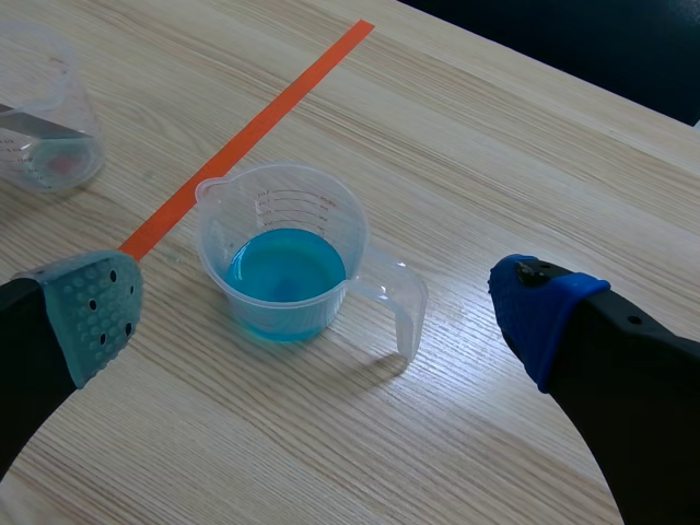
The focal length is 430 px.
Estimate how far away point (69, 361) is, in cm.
8.7
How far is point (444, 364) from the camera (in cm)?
30.1
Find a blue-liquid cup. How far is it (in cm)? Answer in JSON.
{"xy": [254, 201], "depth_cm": 27.0}
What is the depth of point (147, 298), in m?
0.298
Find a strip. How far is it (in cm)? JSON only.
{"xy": [217, 166], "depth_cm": 36.2}
